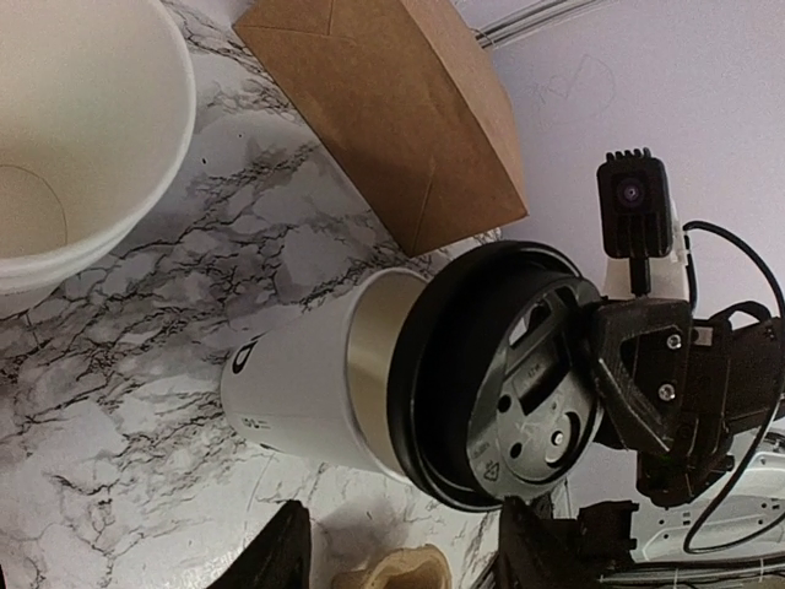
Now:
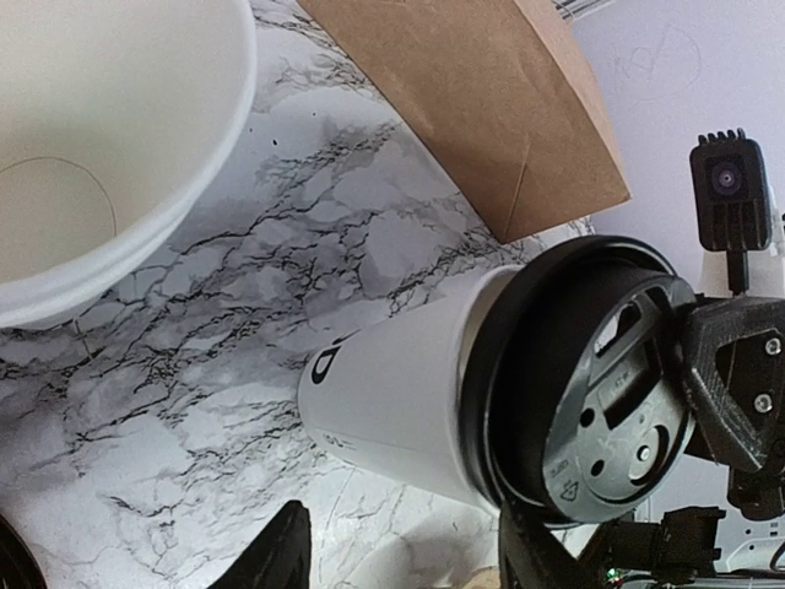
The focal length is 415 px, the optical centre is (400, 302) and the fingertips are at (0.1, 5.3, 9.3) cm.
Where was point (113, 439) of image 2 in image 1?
[58, 422]
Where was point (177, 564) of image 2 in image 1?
[114, 541]
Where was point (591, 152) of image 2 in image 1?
[491, 173]
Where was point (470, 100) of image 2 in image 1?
[382, 125]
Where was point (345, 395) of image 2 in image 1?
[258, 380]
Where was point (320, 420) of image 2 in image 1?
[240, 405]
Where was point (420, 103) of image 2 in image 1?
[337, 127]
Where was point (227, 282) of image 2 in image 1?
[159, 285]
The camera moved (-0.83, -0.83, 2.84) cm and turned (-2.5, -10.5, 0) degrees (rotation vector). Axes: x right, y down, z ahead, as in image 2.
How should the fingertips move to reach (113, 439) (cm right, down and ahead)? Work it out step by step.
Match in image 1: (58, 422)
Lens distortion: too large to triangulate
Depth ≈ 13.1 cm
Right of the camera ≈ -11.3 cm
Down from the camera ≈ 5.4 cm
From the fingertips = (right, down, depth) − fingertips = (-11.3, 5.4, 13.1) − (0.1, 5.3, 9.3) = (-11.4, 0.1, 3.8) cm
If I closed now, would that point be between the fingertips? no
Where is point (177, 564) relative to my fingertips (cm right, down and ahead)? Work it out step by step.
Match in image 1: (114, 541)
Lens distortion: large, but it has little effect on this depth
Without the rotation = (114, 541) rotated by (2.5, 10.5, 0) degrees = (219, 496)
Shift in y = 496 − 564 = -68 px
Pixels from centre = 496 − 302 = 194 px
Depth = (focal length × move down − pixels from centre × move ahead) ÷ shift = (415 × (-0.83) − 194 × 2.84) ÷ (-68) = (-344.45 − 550.96) ÷ (-68) = -895.41 ÷ (-68) = 13.2 cm
Right of the camera ≈ -9.3 cm
Down from the camera ≈ 10.9 cm
From the fingertips = (right, down, depth) − fingertips = (-9.3, 10.9, 13.2) − (0.1, 5.3, 9.3) = (-9.4, 5.6, 3.9) cm
If I closed now, would that point be between the fingertips? no
